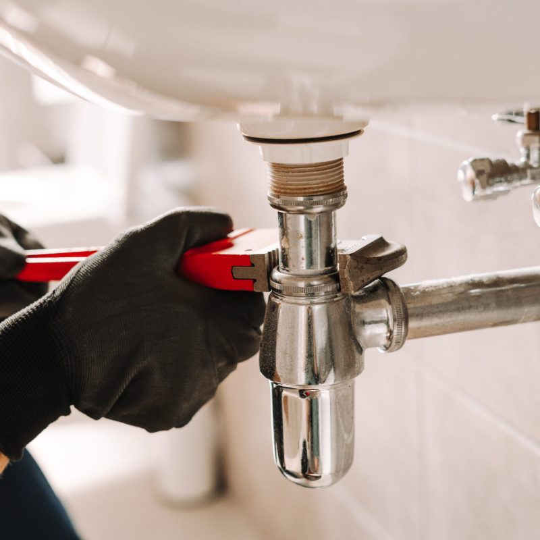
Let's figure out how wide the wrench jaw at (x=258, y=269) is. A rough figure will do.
Around 1 in
